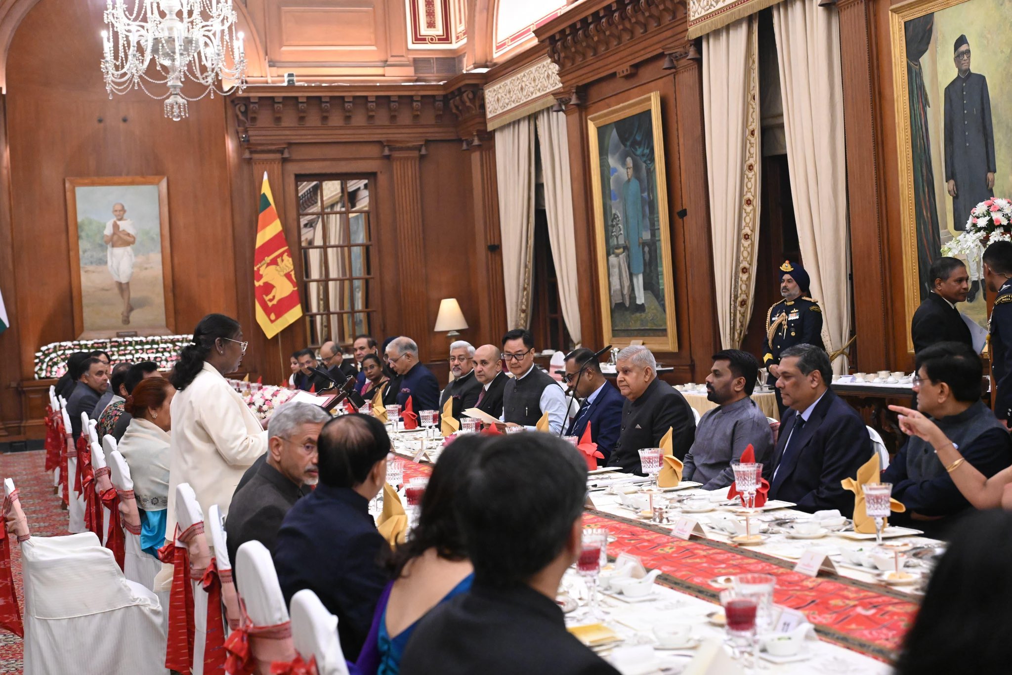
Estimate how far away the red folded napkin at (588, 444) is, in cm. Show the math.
Endpoints: (590, 421), (592, 470)
Real size ~ 20.9 cm
Size in the image = sqrt((592 - 590)**2 + (470 - 421)**2) = 49 px
Focal length ~ 1040 px
Depth = focal length * real size / size in the image = 1040 * 20.9 / 49 = 443.6 cm
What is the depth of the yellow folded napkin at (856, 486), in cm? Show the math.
Endpoints: (848, 477), (875, 533)
Real size ~ 18.2 cm
Size in the image = sqrt((875 - 848)**2 + (533 - 477)**2) = 62 px
Depth = focal length * real size / size in the image = 1040 * 18.2 / 62 = 305.3 cm
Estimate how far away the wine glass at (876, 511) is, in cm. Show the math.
Endpoints: (879, 482), (879, 544)
Real size ~ 16.8 cm
Size in the image = 544 - 482 = 62 px
Depth = focal length * real size / size in the image = 1040 * 16.8 / 62 = 281.8 cm
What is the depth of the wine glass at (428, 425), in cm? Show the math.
Endpoints: (428, 409), (428, 438)
Real size ~ 16.7 cm
Size in the image = 438 - 409 = 29 px
Depth = focal length * real size / size in the image = 1040 * 16.7 / 29 = 598.9 cm
